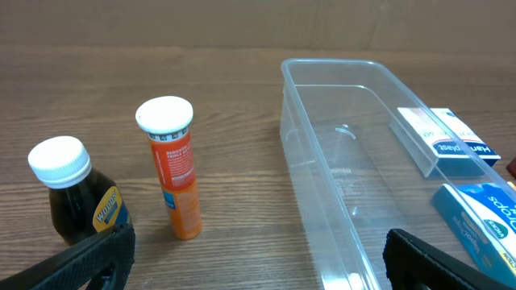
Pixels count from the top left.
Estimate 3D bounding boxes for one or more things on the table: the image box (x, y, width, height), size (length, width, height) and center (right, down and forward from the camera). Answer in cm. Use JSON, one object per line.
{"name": "orange tube", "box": [136, 97, 66, 142], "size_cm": [3.0, 2.8, 13.6], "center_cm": [-6.1, 3.0, 20.4]}

